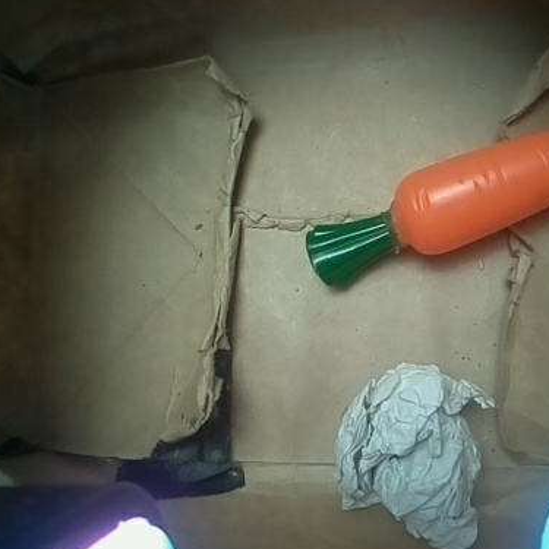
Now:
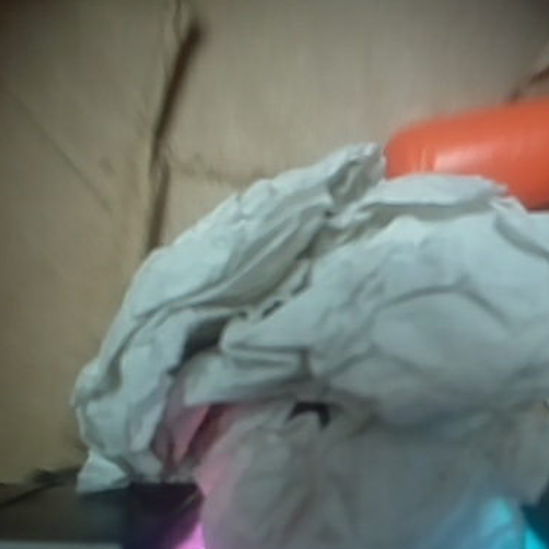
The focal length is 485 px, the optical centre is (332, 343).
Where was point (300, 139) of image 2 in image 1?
[336, 193]
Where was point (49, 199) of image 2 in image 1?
[162, 255]
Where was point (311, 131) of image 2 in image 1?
[343, 185]
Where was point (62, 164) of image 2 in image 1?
[170, 230]
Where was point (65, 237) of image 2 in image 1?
[174, 281]
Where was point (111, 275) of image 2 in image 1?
[208, 305]
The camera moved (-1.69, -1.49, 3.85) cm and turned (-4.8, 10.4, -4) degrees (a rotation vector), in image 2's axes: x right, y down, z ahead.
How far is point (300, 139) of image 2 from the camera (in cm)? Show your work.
In image 1: (336, 193)
Lens distortion: small
Without the rotation = (336, 193) rotated by (4.8, -10.4, 4) degrees = (258, 142)
Parallax in x = 258 − 300 = -42 px
Pixels from centre = 258 − 332 = -74 px
Depth = (focal length × move right − pixels from centre × move ahead) / parallax = (485 × (-1.69) − (-74) × 3.85) / (-42) = (-819.65 − (-284.9)) / (-42) = -534.75 / (-42) = 12.7 cm
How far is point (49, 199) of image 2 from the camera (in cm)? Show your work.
In image 1: (162, 255)
Lens distortion: too large to triangulate
Depth by eye ≈ 12.8 cm
